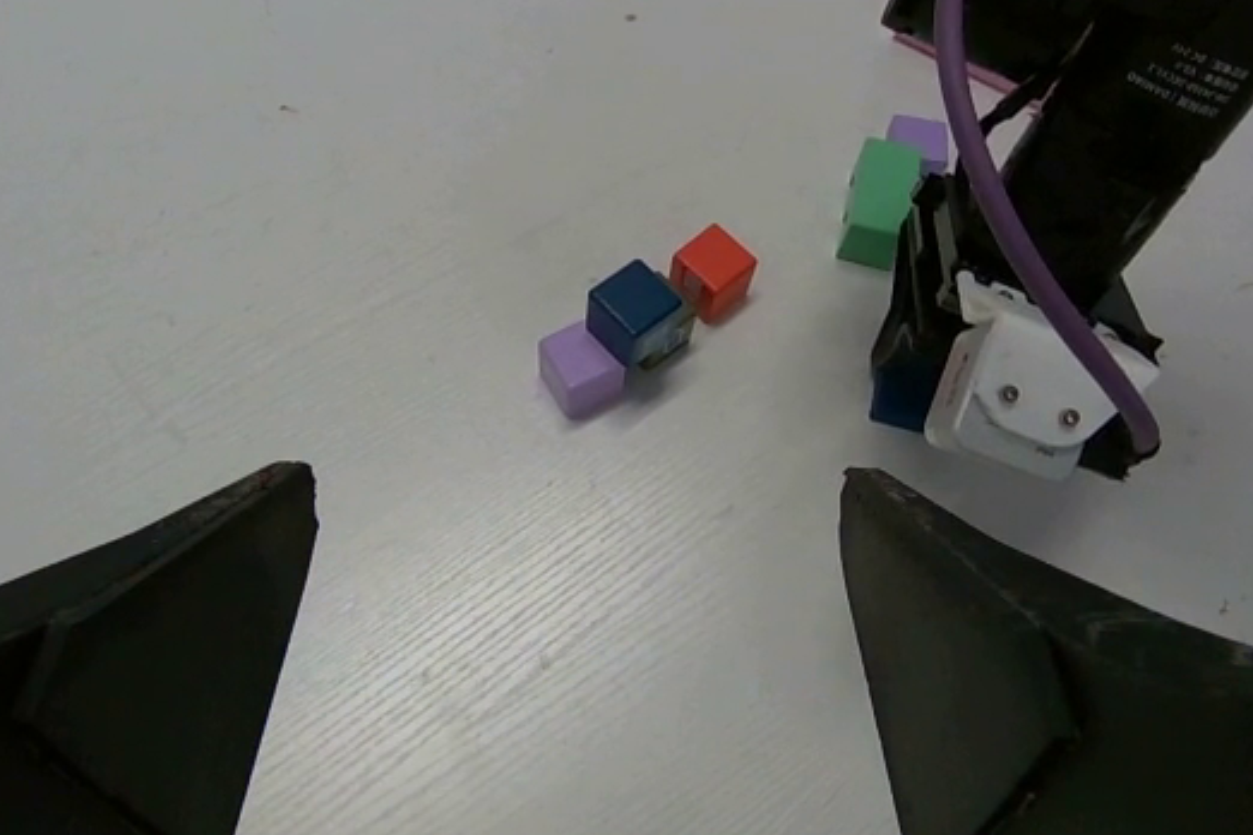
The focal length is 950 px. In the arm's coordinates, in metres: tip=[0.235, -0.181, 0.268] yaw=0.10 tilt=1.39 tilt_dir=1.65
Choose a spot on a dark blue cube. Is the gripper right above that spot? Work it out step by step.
Dark blue cube: pixel (637, 313)
Spot straight below the gripper: (541, 737)
Gap right in the image ≈ 0.033 m
Gap up in the image ≈ 0.161 m
Image right, in the arm's axes = (cos(yaw), sin(yaw)) = (cos(0.10), sin(0.10)) = (0.995, 0.100)
Image up, in the arm's axes = (-sin(yaw), cos(yaw)) = (-0.100, 0.995)
Move = gap right · image right + gap up · image up = 0.033 · (0.995, 0.100) + 0.161 · (-0.100, 0.995) = (0.017, 0.163) m
New position = tip + move = (0.235, -0.181) + (0.017, 0.163) = (0.252, -0.018) m
Length of the move = √(0.017² + 0.163²) = 0.164 m
Lined up (within 0.02 m)? 0.164 ≥ 0.02, so no
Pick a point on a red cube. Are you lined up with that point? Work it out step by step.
Red cube: pixel (711, 265)
Spot straight below the gripper: (541, 737)
Gap right in the image ≈ 0.072 m
Gap up in the image ≈ 0.209 m
Image right, in the arm's axes = (cos(yaw), sin(yaw)) = (cos(0.10), sin(0.10)) = (0.995, 0.100)
Image up, in the arm's axes = (-sin(yaw), cos(yaw)) = (-0.100, 0.995)
Move = gap right · image right + gap up · image up = 0.072 · (0.995, 0.100) + 0.209 · (-0.100, 0.995) = (0.051, 0.215) m
New position = tip + move = (0.235, -0.181) + (0.051, 0.215) = (0.286, 0.034) m
Length of the move = √(0.051² + 0.215²) = 0.221 m
Lined up (within 0.02 m)? 0.221 ≥ 0.02, so no
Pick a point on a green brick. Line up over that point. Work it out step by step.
Green brick: pixel (889, 169)
Spot straight below the gripper: (541, 737)
Gap right in the image ≈ 0.166 m
Gap up in the image ≈ 0.270 m
Image right, in the arm's axes = (cos(yaw), sin(yaw)) = (cos(0.10), sin(0.10)) = (0.995, 0.100)
Image up, in the arm's axes = (-sin(yaw), cos(yaw)) = (-0.100, 0.995)
Move = gap right · image right + gap up · image up = 0.166 · (0.995, 0.100) + 0.270 · (-0.100, 0.995) = (0.138, 0.285) m
New position = tip + move = (0.235, -0.181) + (0.138, 0.285) = (0.373, 0.104) m
Length of the move = √(0.138² + 0.285²) = 0.317 m
Lined up before the move (within 0.02 m)? 0.317 ≥ 0.02, so no
